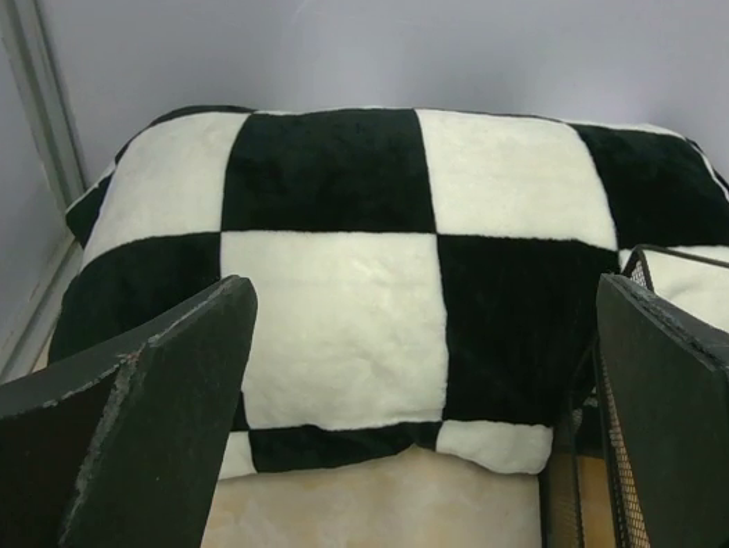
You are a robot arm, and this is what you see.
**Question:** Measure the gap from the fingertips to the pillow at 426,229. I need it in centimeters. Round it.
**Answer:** About 29 centimeters

